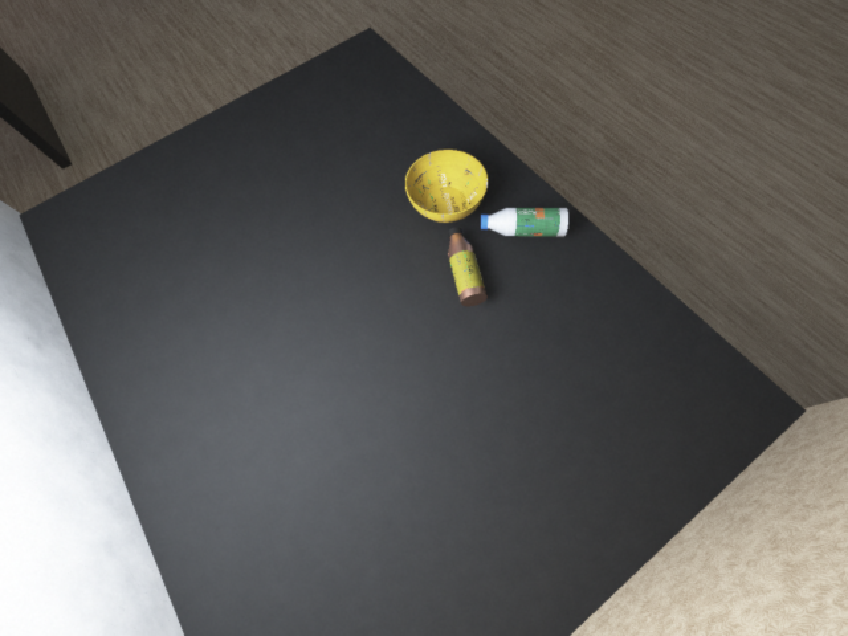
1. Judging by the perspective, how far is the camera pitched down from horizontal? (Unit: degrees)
67
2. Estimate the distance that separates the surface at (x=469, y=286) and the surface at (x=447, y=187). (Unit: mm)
274
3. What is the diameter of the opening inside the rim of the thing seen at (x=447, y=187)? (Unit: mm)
160
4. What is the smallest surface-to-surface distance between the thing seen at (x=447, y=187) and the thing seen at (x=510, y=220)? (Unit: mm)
16
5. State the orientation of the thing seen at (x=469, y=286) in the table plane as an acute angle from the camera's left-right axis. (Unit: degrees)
78
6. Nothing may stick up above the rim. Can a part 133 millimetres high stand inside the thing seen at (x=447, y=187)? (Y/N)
N
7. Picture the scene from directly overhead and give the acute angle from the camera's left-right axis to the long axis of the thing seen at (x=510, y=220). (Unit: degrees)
3
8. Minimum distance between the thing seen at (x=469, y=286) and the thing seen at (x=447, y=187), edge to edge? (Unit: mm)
14
